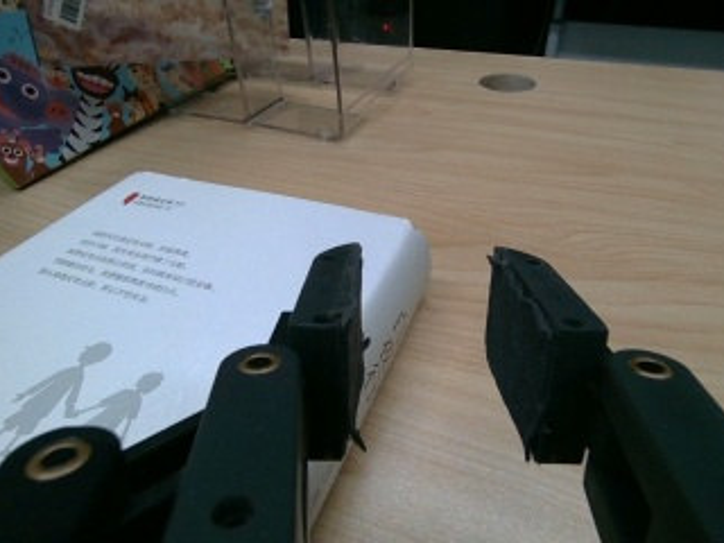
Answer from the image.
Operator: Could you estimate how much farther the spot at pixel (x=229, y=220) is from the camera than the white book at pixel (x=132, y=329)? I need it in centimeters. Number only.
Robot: 4.5
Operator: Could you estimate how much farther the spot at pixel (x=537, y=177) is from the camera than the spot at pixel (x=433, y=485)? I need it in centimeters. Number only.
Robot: 14.4
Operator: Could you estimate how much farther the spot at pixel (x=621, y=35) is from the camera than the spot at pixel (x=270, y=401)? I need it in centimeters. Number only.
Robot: 150.9
